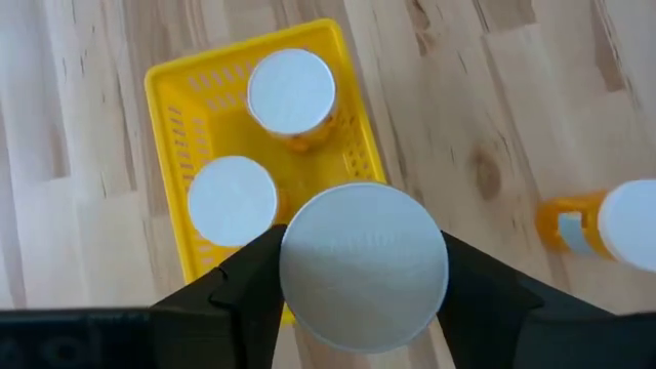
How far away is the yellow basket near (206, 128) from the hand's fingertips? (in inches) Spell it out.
Seven inches.

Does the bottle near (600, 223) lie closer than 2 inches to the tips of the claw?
No.

